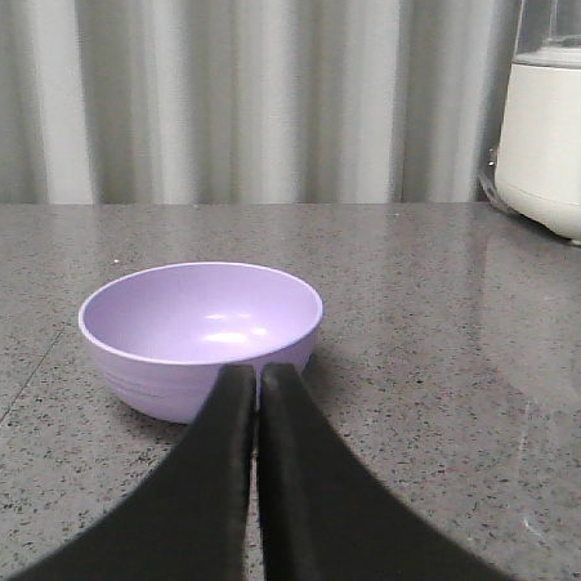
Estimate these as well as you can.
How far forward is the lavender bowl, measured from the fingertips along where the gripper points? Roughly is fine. 251 mm
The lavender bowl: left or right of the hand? left
